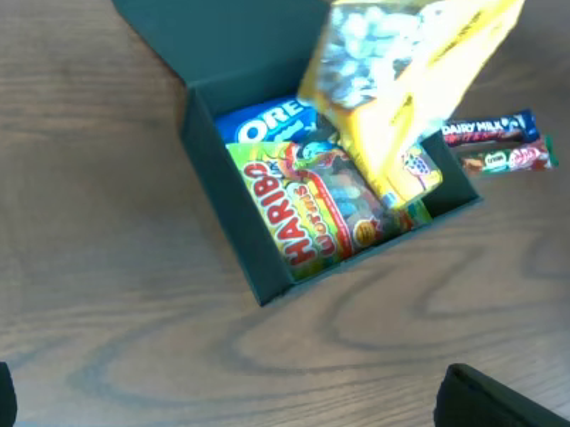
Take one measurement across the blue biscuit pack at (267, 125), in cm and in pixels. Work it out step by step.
Physical span ≈ 3.9 cm
Endpoints: (262, 103), (272, 141)
Apparent span = √((272 - 262)² + (141 - 103)²) = 39 px
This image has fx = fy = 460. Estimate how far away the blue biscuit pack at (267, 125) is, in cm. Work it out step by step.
Distance from the camera = focal length × physical span / apparent span = 460 × 3.9 / 39 = 46.0 cm
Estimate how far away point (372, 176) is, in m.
0.412
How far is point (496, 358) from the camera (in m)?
0.431
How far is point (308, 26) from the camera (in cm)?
51.8
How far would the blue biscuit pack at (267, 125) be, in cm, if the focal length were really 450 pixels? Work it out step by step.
Distance from the camera = focal length × physical span / apparent span = 450 × 3.9 / 39 = 45.0 cm
